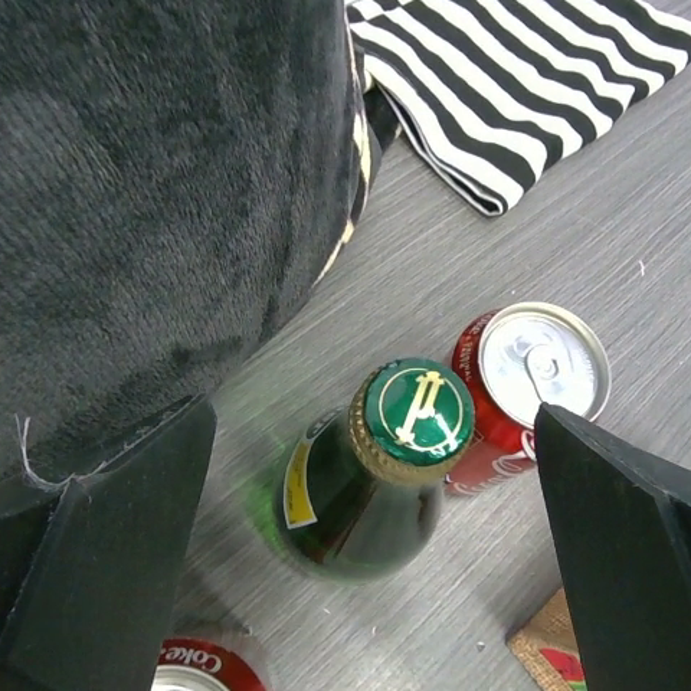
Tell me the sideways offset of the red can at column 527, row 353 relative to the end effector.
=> right 57mm
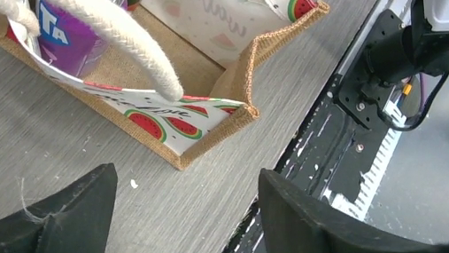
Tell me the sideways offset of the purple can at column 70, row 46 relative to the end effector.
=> left 91mm
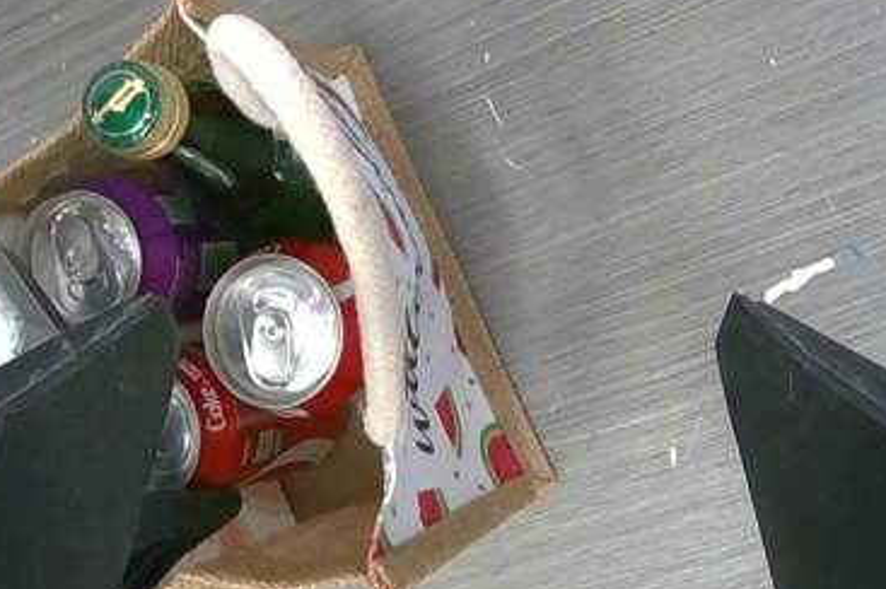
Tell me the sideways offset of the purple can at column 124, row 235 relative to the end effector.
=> left 121mm
